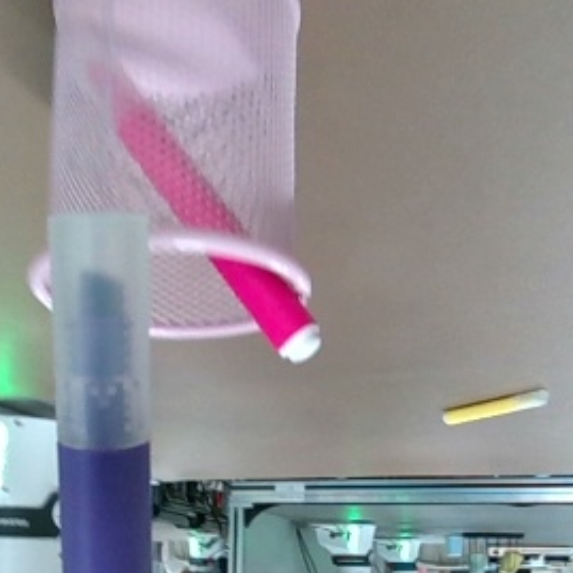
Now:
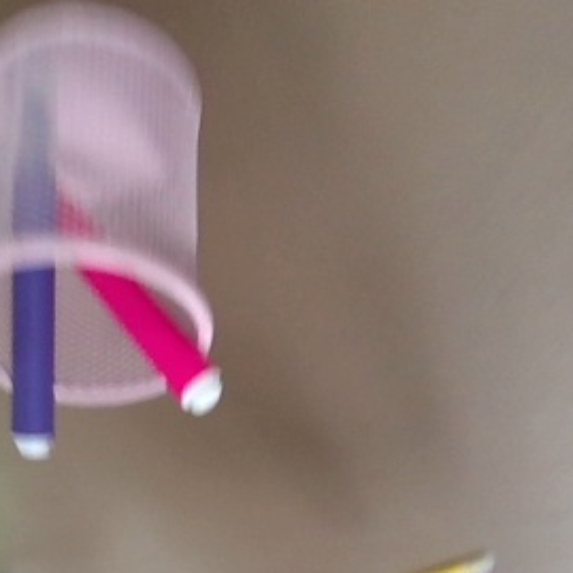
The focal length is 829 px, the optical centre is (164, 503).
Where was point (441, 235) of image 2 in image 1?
[546, 133]
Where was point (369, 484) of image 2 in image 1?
[430, 334]
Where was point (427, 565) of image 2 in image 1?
[478, 396]
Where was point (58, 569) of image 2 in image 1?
hidden
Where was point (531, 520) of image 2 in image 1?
out of view
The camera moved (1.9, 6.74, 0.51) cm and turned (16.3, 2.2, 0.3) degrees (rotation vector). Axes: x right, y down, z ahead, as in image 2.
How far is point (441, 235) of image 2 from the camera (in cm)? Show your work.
In image 1: (546, 133)
Lens distortion: small
Without the rotation = (546, 133) rotated by (-16.3, -2.2, -0.3) degrees = (479, 392)
Parallax in y = 392 - 235 = 157 px
Pixels from centre = 392 - 503 = -111 px
Depth = (focal length × move down - pixels from centre × move ahead) / parallax = (829 × 6.74 - (-111) × 0.51) / 157 = (5587.46 - (-56.61)) / 157 = 5644.07 / 157 = 35.9 cm
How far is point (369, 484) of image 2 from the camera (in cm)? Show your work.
In image 1: (430, 334)
Lens distortion: small
Without the rotation = (430, 334) rotated by (-16.3, -2.2, -0.3) degrees = (391, 572)
Parallax in y = 572 - 484 = 88 px
Pixels from centre = 572 - 503 = 69 px
Depth = (focal length × move down - pixels from centre × move ahead) / parallax = (829 × 6.74 - 69 × 0.51) / 88 = (5587.46 - 35.19) / 88 = 5552.27 / 88 = 63.1 cm
